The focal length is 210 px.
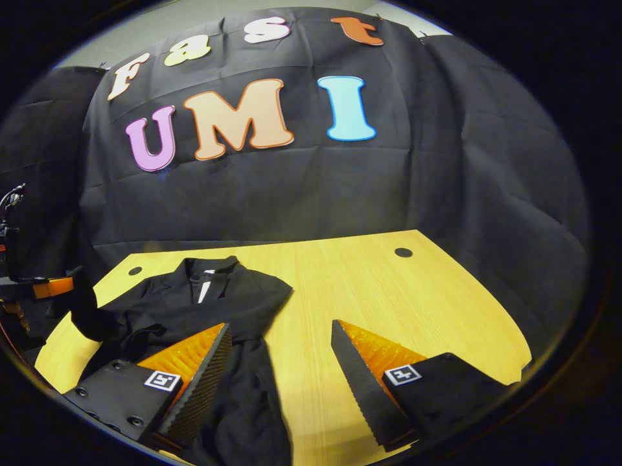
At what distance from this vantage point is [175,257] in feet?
1.97

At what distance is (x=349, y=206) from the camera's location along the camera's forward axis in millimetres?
742

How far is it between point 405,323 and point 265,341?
24.8 centimetres

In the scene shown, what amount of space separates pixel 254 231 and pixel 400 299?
583mm

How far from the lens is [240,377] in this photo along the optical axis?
0.742 ft

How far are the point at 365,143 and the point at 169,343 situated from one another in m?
0.81

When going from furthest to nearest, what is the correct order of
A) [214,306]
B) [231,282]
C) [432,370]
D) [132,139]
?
[132,139] → [231,282] → [214,306] → [432,370]

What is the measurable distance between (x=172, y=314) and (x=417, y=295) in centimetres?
51.0

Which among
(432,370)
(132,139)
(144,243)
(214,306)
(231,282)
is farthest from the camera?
(144,243)

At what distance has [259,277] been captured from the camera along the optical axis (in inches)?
18.36

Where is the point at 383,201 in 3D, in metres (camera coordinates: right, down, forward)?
(0.262, -0.130, 0.728)

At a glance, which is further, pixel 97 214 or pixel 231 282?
pixel 97 214

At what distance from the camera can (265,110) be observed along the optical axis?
0.61 m

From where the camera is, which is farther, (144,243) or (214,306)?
(144,243)

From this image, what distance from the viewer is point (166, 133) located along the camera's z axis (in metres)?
0.62

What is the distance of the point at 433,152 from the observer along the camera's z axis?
2.124 feet

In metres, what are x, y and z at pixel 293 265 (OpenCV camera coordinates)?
(-0.044, 0.092, 0.541)

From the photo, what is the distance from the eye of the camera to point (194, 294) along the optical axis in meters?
0.42

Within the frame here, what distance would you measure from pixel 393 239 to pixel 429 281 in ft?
0.82

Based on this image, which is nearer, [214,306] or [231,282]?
[214,306]

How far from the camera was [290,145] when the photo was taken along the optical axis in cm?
66.7

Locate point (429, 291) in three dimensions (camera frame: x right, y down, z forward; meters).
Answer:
(0.263, 0.133, 0.399)

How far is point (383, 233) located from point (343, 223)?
15.1cm
